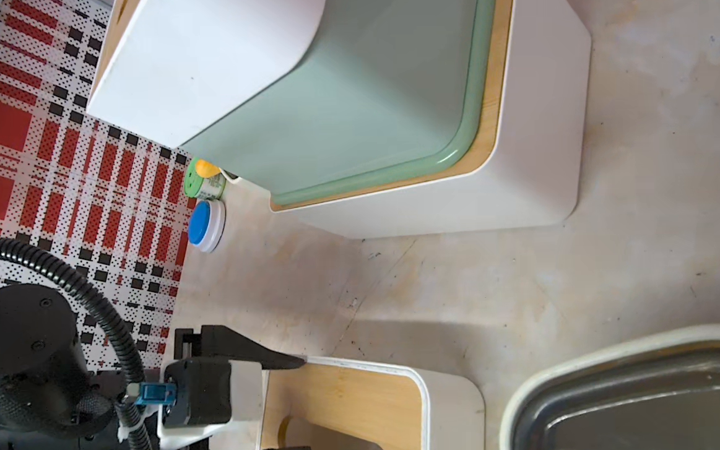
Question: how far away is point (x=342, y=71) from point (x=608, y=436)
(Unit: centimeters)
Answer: It comes to 17.2 centimeters.

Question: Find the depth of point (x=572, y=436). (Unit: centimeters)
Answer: 18.6 centimeters.

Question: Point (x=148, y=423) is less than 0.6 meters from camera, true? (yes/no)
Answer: yes

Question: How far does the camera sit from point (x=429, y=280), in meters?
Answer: Roughly 0.345 meters from the viewpoint.

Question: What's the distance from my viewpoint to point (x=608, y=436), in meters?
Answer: Depth: 0.179 meters.

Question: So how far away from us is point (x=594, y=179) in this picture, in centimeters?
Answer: Depth: 28.4 centimeters.

